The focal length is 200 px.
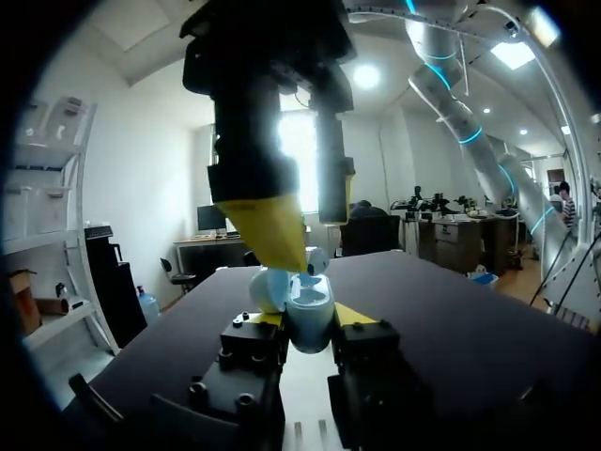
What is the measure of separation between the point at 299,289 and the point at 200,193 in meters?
3.116

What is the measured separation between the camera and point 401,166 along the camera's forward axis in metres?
2.699

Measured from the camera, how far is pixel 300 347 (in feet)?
0.317

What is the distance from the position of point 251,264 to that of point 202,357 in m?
1.555

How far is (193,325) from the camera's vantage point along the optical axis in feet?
0.902

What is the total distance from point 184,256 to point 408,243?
2880mm

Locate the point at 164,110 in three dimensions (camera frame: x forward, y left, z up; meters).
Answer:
(1.706, 1.898, 1.565)

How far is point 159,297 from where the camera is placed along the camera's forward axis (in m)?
1.634

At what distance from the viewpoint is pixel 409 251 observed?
2.265m

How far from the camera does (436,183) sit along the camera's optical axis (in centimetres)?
244.2

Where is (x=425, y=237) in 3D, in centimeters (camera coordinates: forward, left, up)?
(185.3, -124.2, -7.9)

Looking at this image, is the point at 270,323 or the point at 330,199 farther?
the point at 330,199

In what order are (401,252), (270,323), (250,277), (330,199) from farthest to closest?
(401,252) → (250,277) → (330,199) → (270,323)

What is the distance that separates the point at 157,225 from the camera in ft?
5.824

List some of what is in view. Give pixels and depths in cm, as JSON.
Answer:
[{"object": "pale-blue earbud case", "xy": [302, 304], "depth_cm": 9.5}]

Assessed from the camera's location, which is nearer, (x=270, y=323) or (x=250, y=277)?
(x=270, y=323)

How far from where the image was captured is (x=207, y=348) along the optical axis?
0.712 ft

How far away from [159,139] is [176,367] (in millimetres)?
2639
